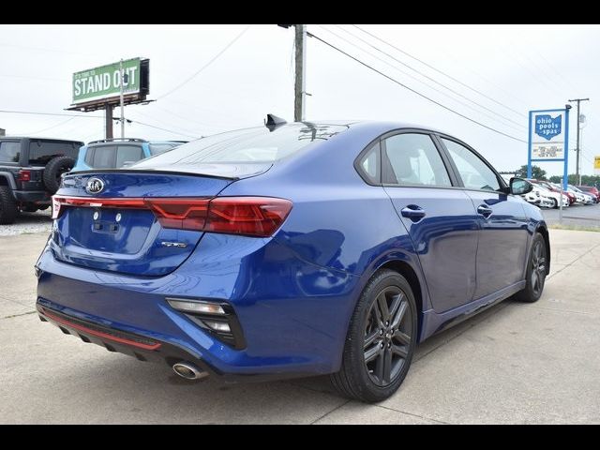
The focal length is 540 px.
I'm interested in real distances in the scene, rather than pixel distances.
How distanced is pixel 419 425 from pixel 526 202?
3.00 metres

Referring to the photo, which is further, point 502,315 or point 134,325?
point 502,315

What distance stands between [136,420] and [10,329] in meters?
2.05

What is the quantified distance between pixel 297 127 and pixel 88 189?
1.29m

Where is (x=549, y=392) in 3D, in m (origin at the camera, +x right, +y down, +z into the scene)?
(1.36, 0.91, 2.94)

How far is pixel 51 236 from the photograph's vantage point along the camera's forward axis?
2951 mm

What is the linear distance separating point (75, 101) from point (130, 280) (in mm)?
46187

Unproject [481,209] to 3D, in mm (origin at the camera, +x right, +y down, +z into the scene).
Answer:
(1277, -109, 3797)

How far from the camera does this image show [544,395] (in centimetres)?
290

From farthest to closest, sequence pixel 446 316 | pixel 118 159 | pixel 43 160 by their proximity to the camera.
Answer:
pixel 43 160 → pixel 118 159 → pixel 446 316

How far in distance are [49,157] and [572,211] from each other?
77.5 ft

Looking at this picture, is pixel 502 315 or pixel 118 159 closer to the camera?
pixel 502 315

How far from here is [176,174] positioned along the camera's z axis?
2404 millimetres

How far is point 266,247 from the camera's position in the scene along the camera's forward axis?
2230 millimetres

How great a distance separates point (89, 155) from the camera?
10047 millimetres

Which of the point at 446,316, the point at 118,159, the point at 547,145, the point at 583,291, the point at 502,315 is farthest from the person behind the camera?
the point at 547,145

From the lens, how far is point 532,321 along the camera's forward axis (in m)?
4.44

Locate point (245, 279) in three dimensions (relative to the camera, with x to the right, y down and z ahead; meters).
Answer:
(-0.22, 0.22, 2.18)

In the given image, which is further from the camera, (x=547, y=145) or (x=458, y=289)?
(x=547, y=145)

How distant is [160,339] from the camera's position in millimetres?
2260

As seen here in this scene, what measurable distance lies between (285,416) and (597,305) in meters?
3.70

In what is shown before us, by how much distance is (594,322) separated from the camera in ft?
14.4

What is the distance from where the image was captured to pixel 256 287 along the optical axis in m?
2.20
